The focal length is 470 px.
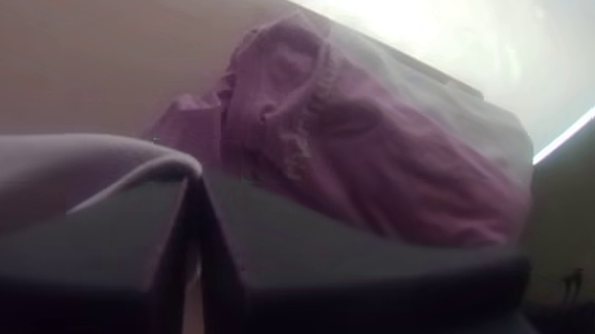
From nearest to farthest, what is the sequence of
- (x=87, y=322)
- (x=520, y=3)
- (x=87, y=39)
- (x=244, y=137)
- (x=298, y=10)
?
(x=87, y=322), (x=244, y=137), (x=87, y=39), (x=298, y=10), (x=520, y=3)

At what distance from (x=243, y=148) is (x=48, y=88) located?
188 millimetres

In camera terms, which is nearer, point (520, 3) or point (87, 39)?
point (87, 39)

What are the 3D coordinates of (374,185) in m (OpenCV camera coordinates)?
(0.056, 0.015, 0.342)

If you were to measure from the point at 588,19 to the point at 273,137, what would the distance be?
62.8 cm

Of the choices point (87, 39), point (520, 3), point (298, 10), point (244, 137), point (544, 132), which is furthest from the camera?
point (544, 132)

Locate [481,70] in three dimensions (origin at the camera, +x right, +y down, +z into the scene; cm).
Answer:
(33.4, -15.4, 78.7)

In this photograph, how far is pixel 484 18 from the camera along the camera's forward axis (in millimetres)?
702

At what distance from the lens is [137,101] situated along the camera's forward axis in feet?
1.299

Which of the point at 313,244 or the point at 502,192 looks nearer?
the point at 313,244

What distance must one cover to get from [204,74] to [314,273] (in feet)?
1.361

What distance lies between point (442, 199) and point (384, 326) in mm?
318

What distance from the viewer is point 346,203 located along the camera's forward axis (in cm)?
34.1

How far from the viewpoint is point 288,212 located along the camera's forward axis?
7.2 centimetres

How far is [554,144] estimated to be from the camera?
2.854 feet

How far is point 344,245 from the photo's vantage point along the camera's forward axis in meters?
0.058

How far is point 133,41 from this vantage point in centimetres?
42.3

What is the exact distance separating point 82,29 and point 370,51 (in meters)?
0.276

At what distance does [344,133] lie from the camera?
34.3 cm

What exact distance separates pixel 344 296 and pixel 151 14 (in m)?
0.464

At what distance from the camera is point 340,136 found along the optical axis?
1.124 ft

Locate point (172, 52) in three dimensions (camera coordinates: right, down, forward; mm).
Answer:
(-121, -110, 435)

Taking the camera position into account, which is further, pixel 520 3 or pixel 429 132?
pixel 520 3
